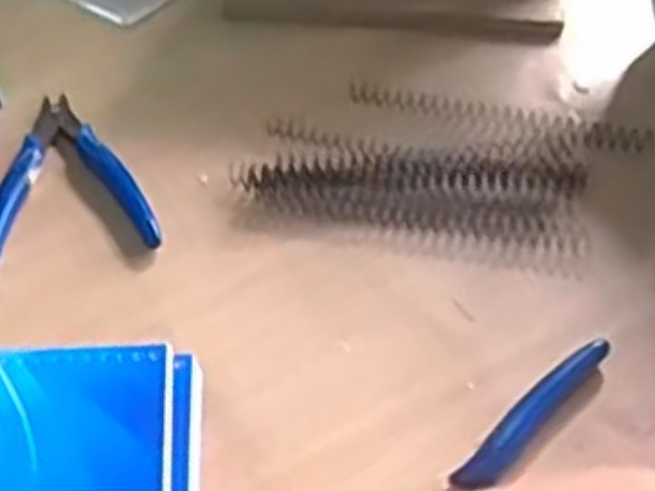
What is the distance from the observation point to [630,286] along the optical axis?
57.3 cm

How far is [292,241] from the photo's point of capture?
1.974 feet

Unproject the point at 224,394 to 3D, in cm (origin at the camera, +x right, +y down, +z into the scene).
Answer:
(-4.7, 6.7, 54.2)

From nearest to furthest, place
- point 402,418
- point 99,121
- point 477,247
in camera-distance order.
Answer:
point 402,418 → point 477,247 → point 99,121

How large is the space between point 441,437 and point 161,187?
0.20m

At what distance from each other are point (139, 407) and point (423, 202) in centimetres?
20.5

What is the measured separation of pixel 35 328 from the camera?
22.23 inches

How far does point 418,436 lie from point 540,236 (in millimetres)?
128

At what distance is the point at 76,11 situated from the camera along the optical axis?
2.340 feet

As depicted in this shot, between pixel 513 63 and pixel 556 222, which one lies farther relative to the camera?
pixel 513 63

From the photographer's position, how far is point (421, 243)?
599 mm

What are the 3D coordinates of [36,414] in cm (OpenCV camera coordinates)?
(-11.4, 6.6, 46.8)

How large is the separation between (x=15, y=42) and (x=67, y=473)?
329mm

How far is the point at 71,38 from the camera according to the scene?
2.298ft

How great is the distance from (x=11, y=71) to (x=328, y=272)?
0.763 ft

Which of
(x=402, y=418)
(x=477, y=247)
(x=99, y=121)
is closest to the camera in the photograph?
(x=402, y=418)

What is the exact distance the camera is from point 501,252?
59.0 centimetres

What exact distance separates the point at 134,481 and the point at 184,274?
0.521ft

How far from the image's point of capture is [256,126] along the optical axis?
65.0 cm

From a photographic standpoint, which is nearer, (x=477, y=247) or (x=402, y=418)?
(x=402, y=418)

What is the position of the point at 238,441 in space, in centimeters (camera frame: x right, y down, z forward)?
(-3.9, 8.5, 52.6)

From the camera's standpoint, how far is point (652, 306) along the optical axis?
1.857 ft

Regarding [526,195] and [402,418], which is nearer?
[402,418]
